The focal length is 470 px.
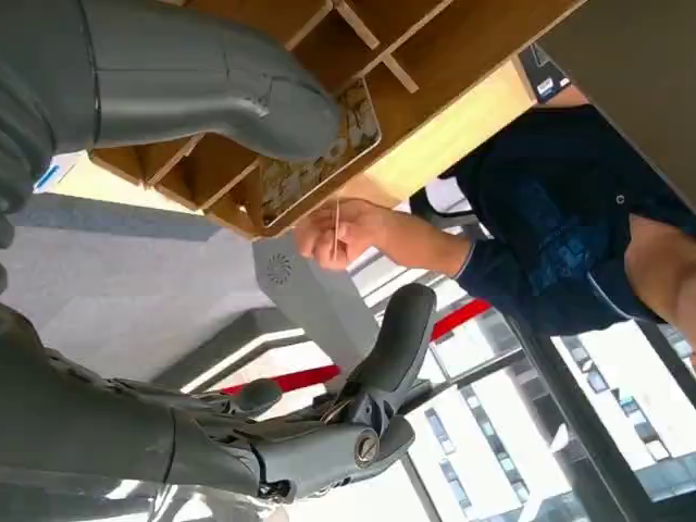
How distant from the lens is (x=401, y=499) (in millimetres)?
3386

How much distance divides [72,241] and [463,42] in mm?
1799

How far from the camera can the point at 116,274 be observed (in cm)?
197.6

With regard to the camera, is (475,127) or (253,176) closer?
(253,176)

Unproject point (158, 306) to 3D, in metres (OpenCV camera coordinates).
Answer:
(-0.997, 0.238, 2.425)

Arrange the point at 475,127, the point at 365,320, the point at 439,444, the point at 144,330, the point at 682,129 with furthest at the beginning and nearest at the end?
the point at 439,444 → the point at 144,330 → the point at 365,320 → the point at 475,127 → the point at 682,129

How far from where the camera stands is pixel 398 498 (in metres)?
3.37

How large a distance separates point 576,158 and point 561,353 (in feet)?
8.84

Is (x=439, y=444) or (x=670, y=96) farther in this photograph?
(x=439, y=444)

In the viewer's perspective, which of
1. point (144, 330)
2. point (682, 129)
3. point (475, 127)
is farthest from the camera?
point (144, 330)

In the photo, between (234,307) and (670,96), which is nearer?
(670,96)

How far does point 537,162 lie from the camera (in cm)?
74.1

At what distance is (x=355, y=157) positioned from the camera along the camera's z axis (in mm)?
150

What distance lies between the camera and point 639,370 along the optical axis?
116.02 inches

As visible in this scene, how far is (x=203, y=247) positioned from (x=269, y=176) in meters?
1.99

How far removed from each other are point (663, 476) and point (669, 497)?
0.11 meters

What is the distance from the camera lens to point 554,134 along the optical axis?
2.392ft

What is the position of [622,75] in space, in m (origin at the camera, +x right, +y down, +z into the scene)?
(0.128, -0.087, 0.224)

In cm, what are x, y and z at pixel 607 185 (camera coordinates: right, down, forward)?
(37.0, -10.8, 68.4)

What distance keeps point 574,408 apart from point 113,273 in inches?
108.67

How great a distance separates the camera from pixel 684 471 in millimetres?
2743

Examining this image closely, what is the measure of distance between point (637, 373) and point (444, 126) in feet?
10.13

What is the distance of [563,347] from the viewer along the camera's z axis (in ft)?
10.26
